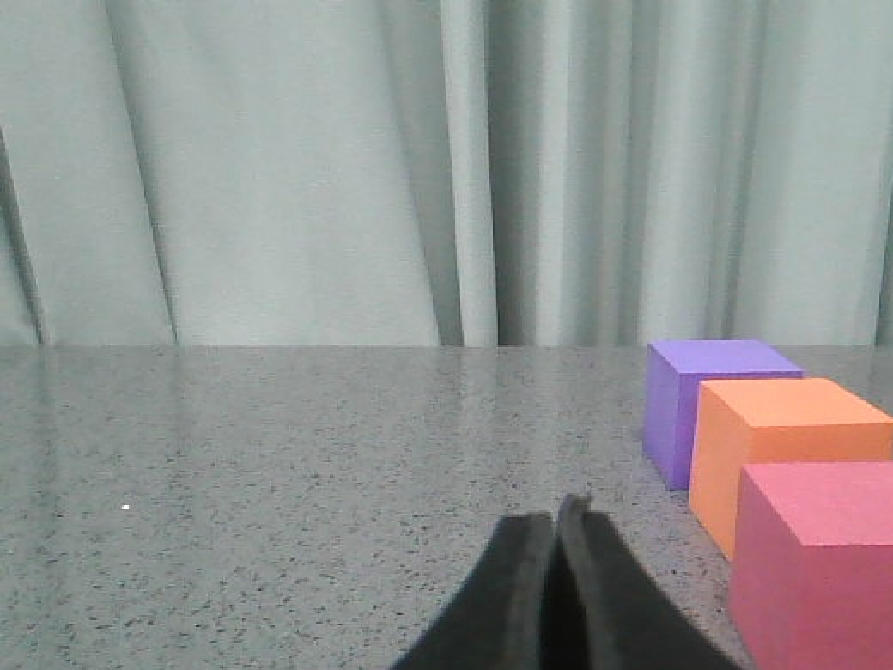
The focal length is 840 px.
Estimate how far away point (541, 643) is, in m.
0.092
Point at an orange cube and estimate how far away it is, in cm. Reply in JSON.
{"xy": [768, 420], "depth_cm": 32.4}
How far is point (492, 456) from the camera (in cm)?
44.4
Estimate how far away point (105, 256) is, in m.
0.619
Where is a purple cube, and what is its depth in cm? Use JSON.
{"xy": [680, 365], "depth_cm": 40.5}
